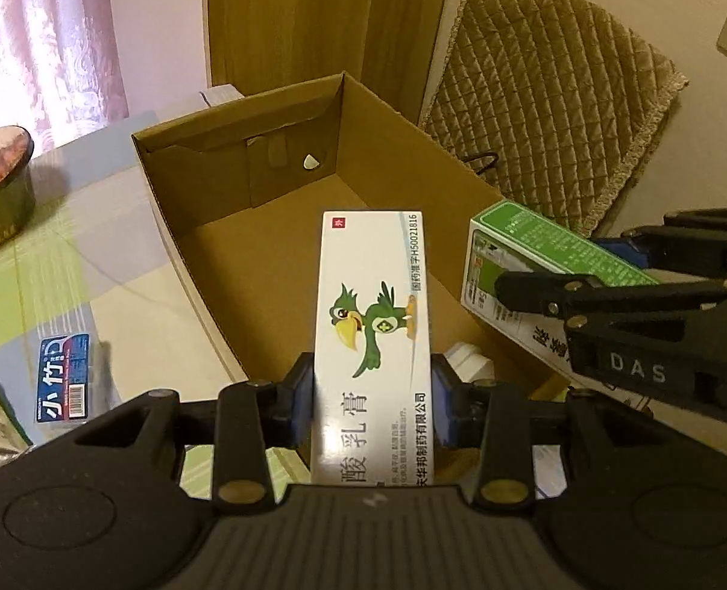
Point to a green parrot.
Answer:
(376, 323)

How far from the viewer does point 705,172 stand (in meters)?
0.539

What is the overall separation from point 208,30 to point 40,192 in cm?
31.4

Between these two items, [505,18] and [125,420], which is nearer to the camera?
[125,420]

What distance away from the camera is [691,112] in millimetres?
511

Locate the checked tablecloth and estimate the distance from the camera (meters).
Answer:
[52,280], 0.368 meters

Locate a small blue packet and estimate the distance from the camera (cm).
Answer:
[62, 376], 28.7 cm

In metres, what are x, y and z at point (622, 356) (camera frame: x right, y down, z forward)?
(0.077, 0.020, 0.117)

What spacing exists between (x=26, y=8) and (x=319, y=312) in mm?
1380

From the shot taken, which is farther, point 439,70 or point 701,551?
point 439,70

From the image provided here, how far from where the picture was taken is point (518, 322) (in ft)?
0.660

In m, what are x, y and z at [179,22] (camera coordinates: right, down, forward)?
(-0.303, -0.432, 0.585)

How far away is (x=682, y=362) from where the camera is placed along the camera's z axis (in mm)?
96

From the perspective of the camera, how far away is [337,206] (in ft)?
1.525

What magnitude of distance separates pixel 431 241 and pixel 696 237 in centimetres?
26.6

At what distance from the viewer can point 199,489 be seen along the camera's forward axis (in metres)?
0.288

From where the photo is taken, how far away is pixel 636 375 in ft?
0.373

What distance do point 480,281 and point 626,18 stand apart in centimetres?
61.8

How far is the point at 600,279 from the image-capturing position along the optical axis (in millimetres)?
157

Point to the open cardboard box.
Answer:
[186, 245]
